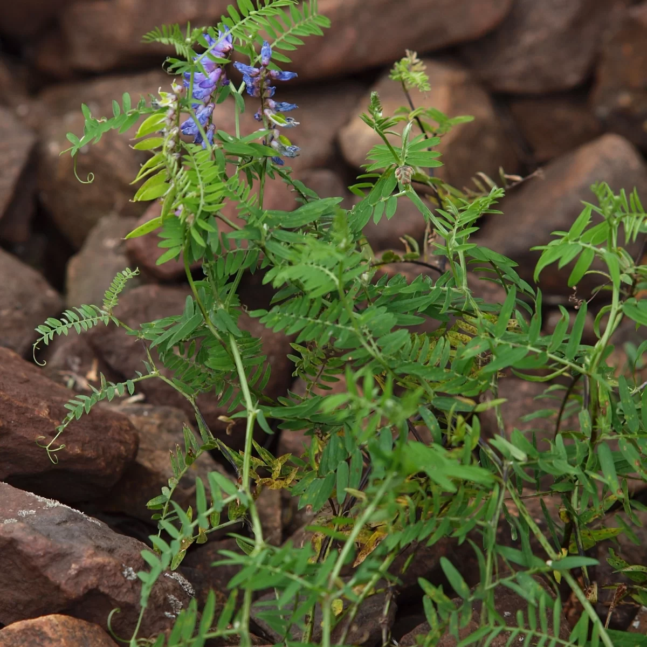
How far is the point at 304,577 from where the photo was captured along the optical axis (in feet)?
3.81

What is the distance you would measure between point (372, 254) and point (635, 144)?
7.79 feet

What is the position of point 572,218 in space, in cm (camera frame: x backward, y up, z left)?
(-309, 46, -109)

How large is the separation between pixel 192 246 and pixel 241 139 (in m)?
0.23

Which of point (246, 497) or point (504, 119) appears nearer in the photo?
point (246, 497)

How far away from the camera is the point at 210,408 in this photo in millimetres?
2246

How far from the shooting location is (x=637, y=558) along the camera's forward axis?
1.80 metres

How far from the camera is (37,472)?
1.70 meters

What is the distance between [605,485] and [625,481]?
24cm

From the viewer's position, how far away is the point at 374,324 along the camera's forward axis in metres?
1.21

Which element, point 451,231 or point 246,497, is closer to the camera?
point 246,497

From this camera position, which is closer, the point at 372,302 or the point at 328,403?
the point at 328,403

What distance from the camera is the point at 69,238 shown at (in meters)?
3.49

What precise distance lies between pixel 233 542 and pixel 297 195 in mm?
1309

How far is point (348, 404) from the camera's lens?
148cm

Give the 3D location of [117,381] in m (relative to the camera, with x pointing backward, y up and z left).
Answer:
(-2.46, -0.20, 0.72)

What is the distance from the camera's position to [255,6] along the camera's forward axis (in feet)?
7.36

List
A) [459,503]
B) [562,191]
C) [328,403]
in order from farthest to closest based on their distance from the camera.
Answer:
1. [562,191]
2. [459,503]
3. [328,403]

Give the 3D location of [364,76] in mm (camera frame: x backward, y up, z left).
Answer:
(-3703, 1303, -217)

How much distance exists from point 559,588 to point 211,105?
142 centimetres

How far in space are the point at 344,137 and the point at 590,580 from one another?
7.71 ft

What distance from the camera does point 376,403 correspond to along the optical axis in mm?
1010

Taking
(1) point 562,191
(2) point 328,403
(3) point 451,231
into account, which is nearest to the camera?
(2) point 328,403
